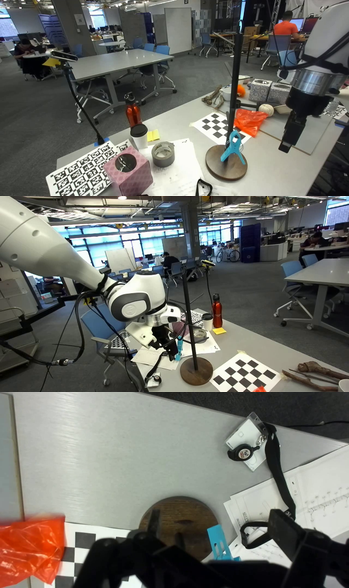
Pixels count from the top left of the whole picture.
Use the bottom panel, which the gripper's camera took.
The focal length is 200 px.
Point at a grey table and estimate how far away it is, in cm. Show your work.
Location: (108, 460)
Edges: (18, 447), (270, 478)
Apparent span = sqrt((270 - 18)^2 + (478 - 447)^2) = 254 px
True span: about 46.0 cm
Depth = focal length * true span / apparent span = 200 * 46.0 / 254 = 36.2 cm
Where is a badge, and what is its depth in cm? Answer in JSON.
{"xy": [242, 433], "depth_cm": 33.8}
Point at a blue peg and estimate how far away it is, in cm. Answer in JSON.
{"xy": [218, 536], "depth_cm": 29.0}
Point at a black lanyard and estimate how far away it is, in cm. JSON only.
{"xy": [273, 454], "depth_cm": 34.7}
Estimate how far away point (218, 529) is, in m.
0.294
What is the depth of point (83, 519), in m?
0.398
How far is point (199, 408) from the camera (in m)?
0.335
